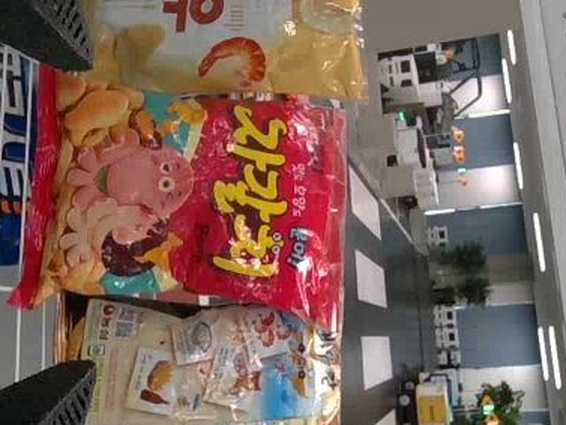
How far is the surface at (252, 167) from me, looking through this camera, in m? 0.416
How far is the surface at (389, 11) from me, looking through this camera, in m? 2.194
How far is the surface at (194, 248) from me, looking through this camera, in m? 0.403
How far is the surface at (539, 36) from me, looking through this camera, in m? 0.440
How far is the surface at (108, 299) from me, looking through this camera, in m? 0.430
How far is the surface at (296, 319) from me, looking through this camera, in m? 0.429
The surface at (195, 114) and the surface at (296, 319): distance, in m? 0.162
